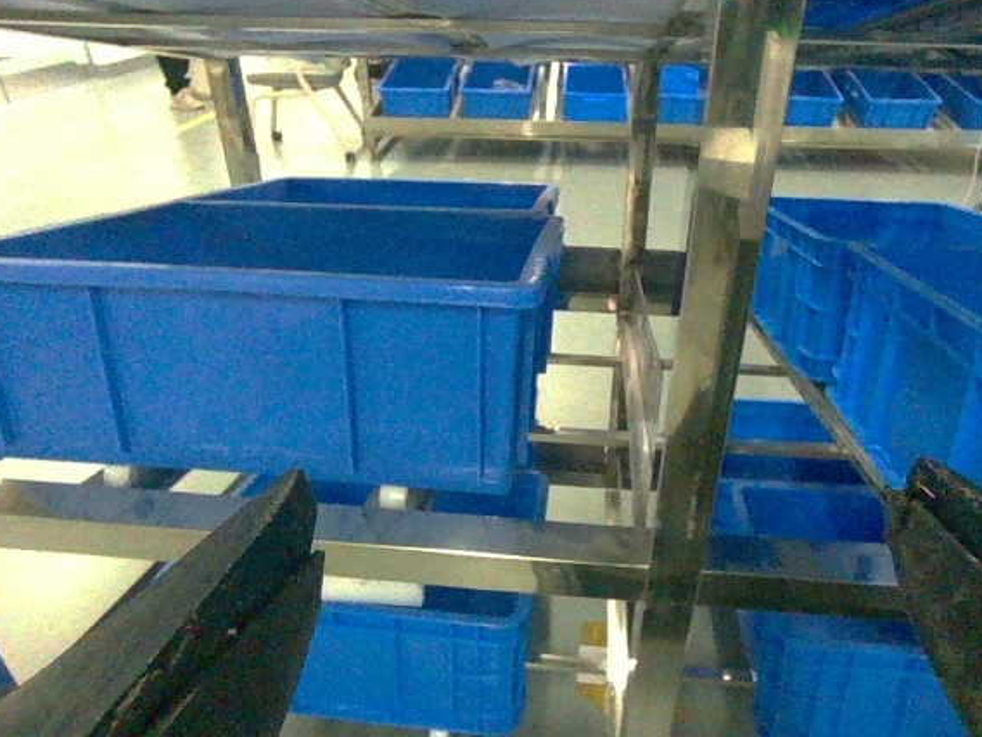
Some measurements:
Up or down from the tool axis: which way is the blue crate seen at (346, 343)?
Down
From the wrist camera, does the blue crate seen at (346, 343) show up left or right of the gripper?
Left
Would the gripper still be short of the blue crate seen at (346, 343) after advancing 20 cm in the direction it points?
Yep
